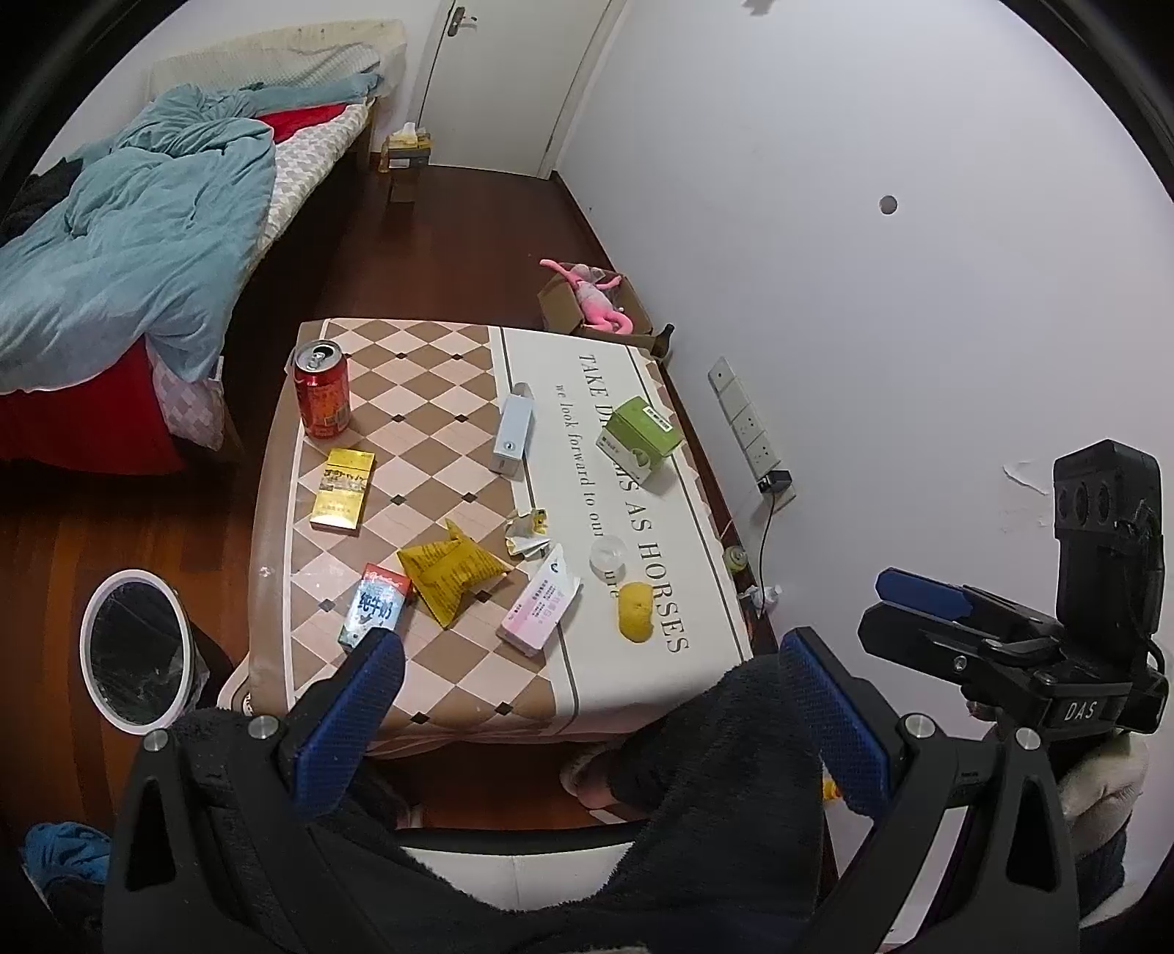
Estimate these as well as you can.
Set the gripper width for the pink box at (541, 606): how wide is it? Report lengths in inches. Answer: Approx. 2 in
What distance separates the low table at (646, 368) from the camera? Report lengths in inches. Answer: Approx. 29 in
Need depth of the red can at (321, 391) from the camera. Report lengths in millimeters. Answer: Approx. 403 mm
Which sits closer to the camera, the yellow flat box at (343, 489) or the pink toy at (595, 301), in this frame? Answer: The yellow flat box
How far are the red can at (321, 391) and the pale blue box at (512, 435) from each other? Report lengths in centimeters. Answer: Approx. 23 cm
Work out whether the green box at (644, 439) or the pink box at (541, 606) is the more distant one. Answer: The green box
